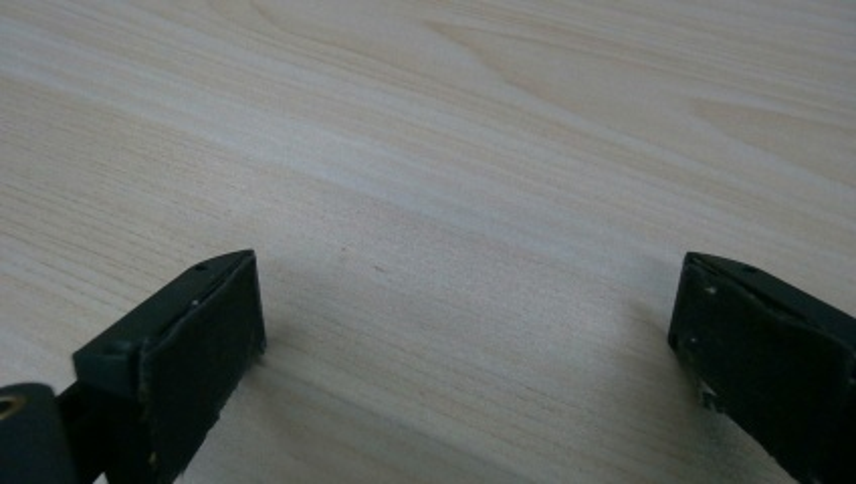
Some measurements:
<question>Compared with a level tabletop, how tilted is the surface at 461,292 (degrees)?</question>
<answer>0 deg</answer>
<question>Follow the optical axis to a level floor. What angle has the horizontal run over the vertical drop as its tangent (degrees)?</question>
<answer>26 deg</answer>
